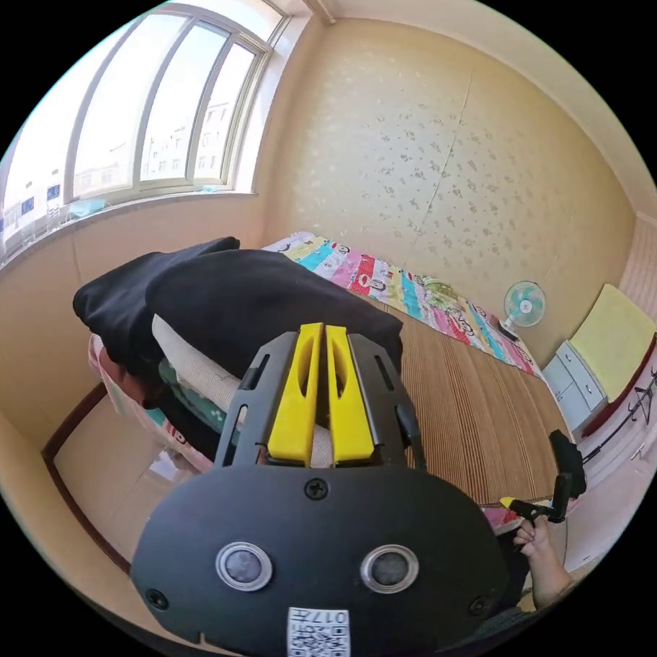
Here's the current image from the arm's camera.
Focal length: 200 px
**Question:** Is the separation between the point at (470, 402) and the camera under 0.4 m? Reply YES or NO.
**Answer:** NO

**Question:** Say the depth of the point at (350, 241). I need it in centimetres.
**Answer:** It's 230.7 cm away.

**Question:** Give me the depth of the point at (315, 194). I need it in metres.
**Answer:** The point at (315, 194) sits about 2.102 m away.

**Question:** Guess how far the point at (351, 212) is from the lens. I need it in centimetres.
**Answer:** 211.3 cm.

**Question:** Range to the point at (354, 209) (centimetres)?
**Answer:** That's 208.9 cm.

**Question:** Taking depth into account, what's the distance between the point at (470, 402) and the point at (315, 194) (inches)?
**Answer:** approx 98.1 in

